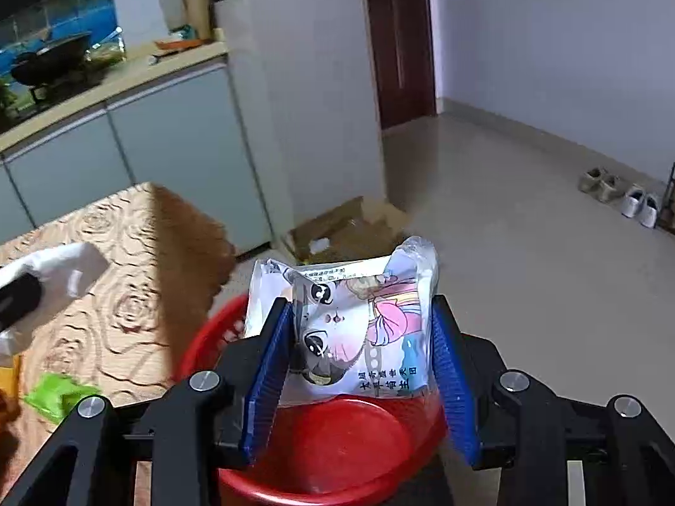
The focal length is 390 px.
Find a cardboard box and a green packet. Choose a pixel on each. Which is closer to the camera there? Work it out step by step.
Cardboard box: pixel (365, 227), depth ≈ 110.1 cm
Green packet: pixel (55, 396), depth ≈ 20.5 cm
Comparison: 20.5 < 110.1
Answer: green packet
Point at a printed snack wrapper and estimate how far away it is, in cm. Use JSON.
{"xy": [365, 313], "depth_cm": 11.0}
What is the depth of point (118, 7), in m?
1.171
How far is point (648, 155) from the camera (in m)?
1.378
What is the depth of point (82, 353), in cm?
26.8
